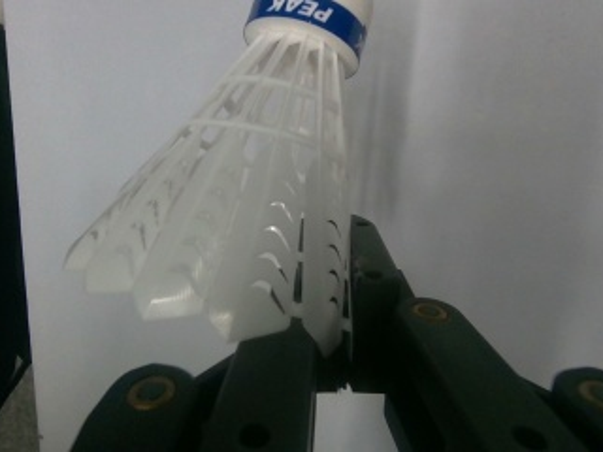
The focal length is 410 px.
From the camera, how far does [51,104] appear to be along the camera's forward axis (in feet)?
0.507

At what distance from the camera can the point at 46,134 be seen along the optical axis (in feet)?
0.516

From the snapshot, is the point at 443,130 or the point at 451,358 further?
the point at 443,130

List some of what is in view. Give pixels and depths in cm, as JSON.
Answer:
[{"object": "white plastic shuttlecock", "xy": [251, 198], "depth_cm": 6.4}]

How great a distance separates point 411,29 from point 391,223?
0.067 meters

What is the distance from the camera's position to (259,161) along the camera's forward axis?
0.065 m

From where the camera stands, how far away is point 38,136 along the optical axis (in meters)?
0.158

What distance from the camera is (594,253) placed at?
0.480 feet

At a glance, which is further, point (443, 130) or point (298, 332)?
point (443, 130)

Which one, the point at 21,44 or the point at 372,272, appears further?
the point at 21,44

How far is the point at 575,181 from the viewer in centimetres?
14.2

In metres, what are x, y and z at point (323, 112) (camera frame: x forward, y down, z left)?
(0.065, -0.018, -0.003)

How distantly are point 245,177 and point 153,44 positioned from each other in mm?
111

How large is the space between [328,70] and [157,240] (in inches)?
1.50

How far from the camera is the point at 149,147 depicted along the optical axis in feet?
0.507

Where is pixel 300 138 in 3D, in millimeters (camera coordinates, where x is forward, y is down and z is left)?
(66, -14, 0)

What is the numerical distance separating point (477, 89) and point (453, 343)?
0.344 feet

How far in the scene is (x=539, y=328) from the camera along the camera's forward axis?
154 mm
